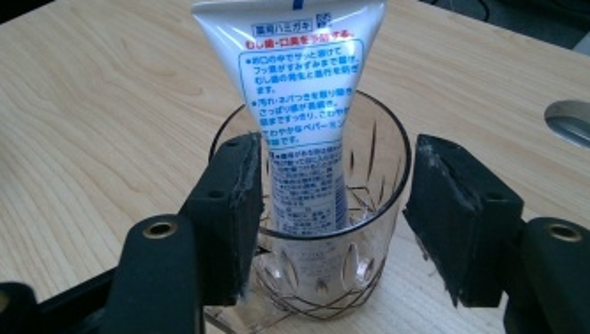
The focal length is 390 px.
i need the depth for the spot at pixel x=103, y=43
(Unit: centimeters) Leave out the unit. 40.1
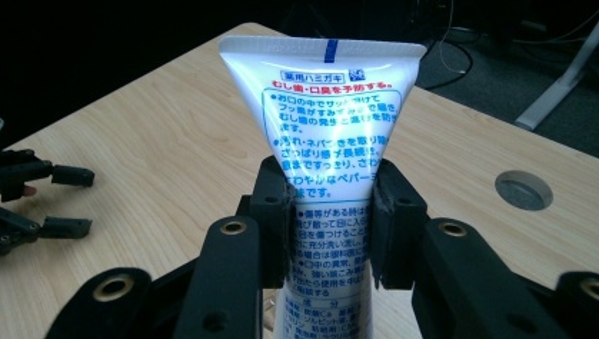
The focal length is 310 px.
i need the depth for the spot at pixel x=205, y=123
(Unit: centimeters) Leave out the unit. 43.0
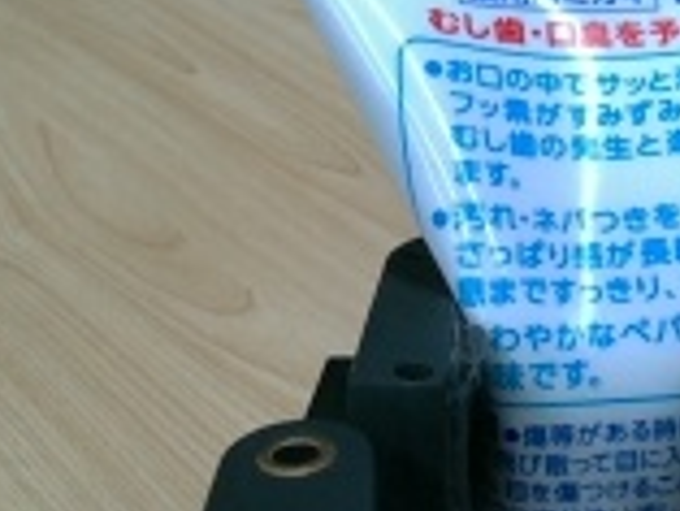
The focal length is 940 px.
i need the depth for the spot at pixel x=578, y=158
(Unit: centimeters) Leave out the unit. 8.3
